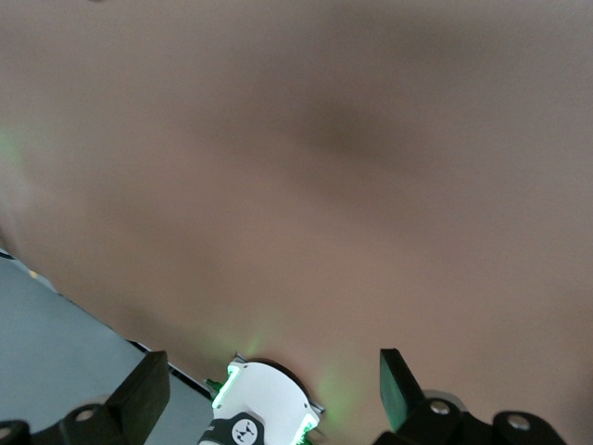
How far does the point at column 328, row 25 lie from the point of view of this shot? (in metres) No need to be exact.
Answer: approximately 0.32 metres
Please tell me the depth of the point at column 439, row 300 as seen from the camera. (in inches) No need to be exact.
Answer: approximately 16 inches
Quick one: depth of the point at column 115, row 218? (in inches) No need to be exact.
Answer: approximately 24 inches
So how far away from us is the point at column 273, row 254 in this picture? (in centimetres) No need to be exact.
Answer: approximately 49 centimetres
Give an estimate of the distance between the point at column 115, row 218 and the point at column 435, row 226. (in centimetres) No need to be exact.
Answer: approximately 53 centimetres
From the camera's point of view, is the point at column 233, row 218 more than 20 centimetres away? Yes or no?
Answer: yes
